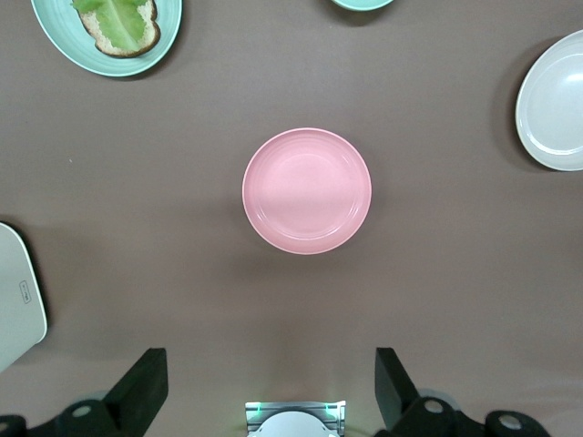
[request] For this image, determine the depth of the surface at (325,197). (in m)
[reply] 0.565 metres
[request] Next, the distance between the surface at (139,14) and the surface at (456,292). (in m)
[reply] 0.653 metres
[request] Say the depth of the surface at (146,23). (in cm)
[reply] 47.8 centimetres
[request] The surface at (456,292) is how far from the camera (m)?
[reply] 0.613 metres
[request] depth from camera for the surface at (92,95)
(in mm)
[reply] 522 millimetres
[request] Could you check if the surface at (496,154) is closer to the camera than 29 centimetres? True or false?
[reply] false
